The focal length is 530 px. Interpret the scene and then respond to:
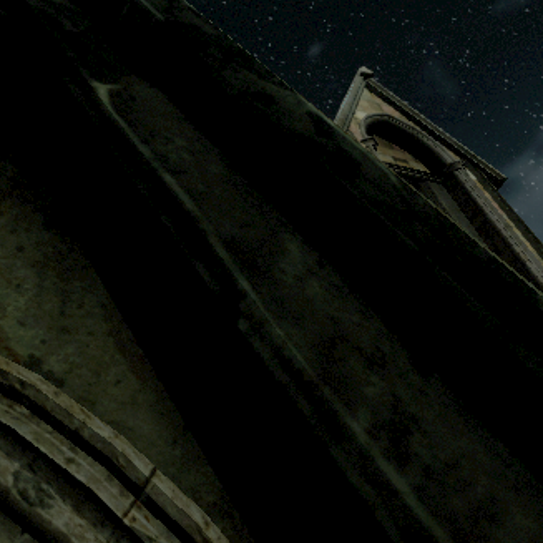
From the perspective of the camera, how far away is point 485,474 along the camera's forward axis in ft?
2.85

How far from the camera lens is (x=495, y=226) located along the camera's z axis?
12.0 metres

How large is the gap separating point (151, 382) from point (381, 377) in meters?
0.51

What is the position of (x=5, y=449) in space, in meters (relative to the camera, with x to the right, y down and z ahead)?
(-0.53, 0.36, 0.98)

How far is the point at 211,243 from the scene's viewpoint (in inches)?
39.4

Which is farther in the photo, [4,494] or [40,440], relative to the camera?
[40,440]

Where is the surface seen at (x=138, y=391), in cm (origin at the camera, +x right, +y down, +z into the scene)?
(-30, 26, 113)

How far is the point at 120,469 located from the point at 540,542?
0.69 m

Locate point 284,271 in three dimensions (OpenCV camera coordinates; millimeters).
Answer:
(17, 2, 1032)

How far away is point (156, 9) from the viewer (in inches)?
58.9

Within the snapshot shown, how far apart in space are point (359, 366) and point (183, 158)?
1.95ft

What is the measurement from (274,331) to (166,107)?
77cm

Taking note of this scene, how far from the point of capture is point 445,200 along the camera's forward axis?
13292 millimetres

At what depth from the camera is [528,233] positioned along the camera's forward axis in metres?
12.0

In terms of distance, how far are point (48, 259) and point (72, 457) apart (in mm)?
543

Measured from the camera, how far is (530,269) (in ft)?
36.4

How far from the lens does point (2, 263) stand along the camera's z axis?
1.23 meters

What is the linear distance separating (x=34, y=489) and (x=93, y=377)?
260 millimetres

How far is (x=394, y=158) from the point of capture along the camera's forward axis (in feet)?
46.4
